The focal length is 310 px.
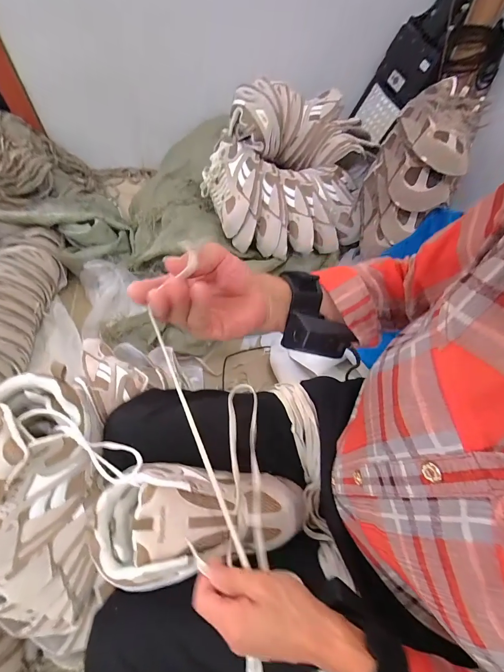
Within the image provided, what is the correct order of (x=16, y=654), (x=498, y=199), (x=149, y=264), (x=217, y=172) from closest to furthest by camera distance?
1. (x=498, y=199)
2. (x=16, y=654)
3. (x=217, y=172)
4. (x=149, y=264)

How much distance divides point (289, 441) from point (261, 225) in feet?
1.73

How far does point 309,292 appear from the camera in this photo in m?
0.30

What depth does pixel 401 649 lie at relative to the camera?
9.62 inches

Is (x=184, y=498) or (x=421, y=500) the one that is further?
(x=184, y=498)

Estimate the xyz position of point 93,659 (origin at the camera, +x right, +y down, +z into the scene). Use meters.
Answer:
(-0.154, 0.314, 0.252)

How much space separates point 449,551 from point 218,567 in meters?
0.20

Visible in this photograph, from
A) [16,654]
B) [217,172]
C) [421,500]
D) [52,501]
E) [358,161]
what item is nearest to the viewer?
[421,500]

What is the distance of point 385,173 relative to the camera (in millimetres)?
757

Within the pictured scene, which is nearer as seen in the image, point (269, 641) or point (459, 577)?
point (459, 577)

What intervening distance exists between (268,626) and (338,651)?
54 millimetres

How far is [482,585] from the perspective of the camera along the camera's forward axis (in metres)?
0.16

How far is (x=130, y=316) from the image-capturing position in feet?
2.87

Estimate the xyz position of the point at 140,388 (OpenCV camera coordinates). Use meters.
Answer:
(-0.216, 0.107, 0.564)

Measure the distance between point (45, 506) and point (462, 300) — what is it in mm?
457

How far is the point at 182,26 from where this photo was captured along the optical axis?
1.14 metres

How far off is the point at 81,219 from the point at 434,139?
2.845 feet

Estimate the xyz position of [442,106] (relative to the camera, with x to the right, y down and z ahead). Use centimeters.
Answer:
(35.6, -42.4, 66.6)

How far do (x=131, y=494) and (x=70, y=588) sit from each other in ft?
0.55

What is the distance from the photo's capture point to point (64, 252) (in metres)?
0.87

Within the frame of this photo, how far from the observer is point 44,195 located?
3.275ft

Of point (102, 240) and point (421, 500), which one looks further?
point (102, 240)

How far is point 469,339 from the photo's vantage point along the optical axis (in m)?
0.19
